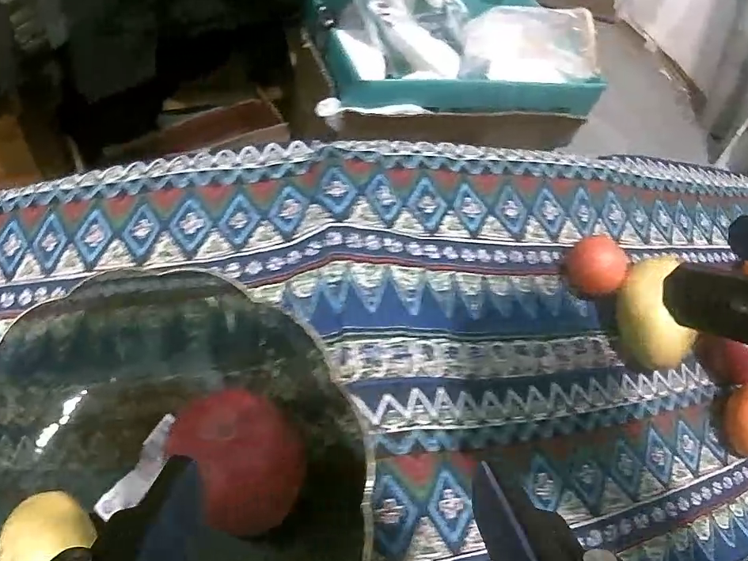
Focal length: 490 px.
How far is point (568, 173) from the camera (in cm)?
35.7
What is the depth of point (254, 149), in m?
0.340
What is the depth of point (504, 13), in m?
0.457
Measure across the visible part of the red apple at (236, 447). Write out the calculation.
Physical span ≈ 6.9 cm
Edge pixels: (206, 396), (281, 523)
Apparent span = √((281 - 206)² + (523 - 396)²) = 147 px
